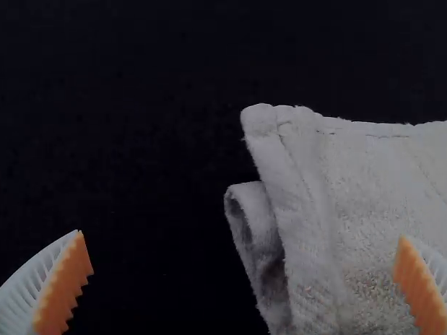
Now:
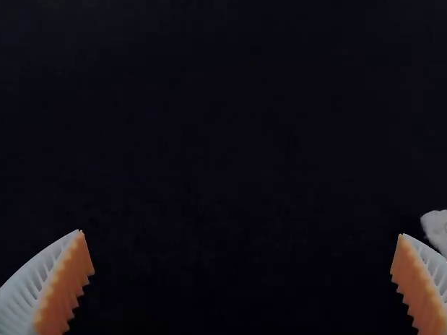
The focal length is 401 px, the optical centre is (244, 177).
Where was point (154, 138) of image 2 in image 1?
[135, 27]
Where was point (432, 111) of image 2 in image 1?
[427, 24]
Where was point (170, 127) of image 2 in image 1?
[153, 16]
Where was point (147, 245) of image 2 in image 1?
[122, 128]
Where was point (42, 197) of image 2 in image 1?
[11, 90]
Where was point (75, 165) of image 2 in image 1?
[49, 56]
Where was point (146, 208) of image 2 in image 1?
[123, 91]
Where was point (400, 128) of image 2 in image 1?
[396, 32]
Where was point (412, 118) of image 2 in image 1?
[408, 26]
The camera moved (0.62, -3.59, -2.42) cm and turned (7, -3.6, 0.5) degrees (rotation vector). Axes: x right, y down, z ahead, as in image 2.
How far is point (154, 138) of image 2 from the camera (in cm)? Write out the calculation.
Same point in image 1: (135, 27)
Lens distortion: too large to triangulate
Depth by eye ~ 24.5 cm
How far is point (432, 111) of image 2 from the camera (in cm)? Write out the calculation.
Same point in image 1: (427, 24)
Lens distortion: too large to triangulate
Depth by eye ~ 28.6 cm
